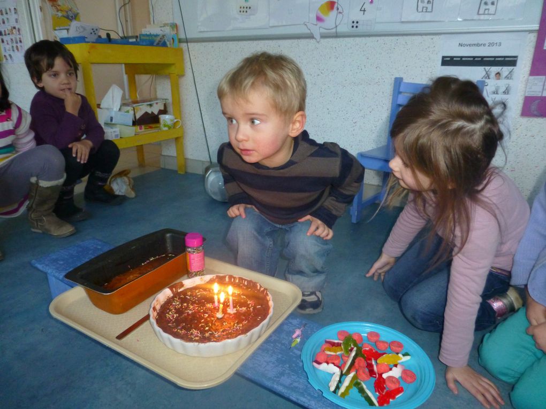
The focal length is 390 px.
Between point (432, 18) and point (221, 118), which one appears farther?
point (221, 118)

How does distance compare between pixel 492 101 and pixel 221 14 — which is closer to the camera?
pixel 492 101

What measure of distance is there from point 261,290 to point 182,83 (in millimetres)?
1982

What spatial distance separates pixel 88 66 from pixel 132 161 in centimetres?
104

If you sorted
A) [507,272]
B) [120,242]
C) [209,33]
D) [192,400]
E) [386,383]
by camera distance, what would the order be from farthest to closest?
[209,33], [120,242], [507,272], [192,400], [386,383]

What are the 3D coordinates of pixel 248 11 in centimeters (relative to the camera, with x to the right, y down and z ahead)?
(-13, -101, 203)

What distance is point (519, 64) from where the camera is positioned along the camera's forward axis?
1.52 meters

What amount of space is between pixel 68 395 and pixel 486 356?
98cm

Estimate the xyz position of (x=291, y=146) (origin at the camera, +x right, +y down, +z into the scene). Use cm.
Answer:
(5, -17, 112)

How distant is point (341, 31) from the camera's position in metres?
1.82

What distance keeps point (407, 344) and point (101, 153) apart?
1653 millimetres

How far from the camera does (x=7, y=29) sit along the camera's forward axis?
2.75m

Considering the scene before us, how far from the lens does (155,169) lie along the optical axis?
2.68m

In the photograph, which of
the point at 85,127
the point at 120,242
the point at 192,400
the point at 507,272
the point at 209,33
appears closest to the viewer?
the point at 192,400

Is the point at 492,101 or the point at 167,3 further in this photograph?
the point at 167,3

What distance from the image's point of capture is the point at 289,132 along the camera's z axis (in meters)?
1.03

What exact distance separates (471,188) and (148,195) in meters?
1.70

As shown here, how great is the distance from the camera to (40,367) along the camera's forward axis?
958 mm

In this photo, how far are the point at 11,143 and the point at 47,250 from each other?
458mm

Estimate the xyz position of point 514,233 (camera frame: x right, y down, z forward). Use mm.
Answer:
(607, 73, 979)

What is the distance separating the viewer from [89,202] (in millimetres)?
2020

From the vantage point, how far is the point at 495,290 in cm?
105

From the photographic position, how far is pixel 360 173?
116cm
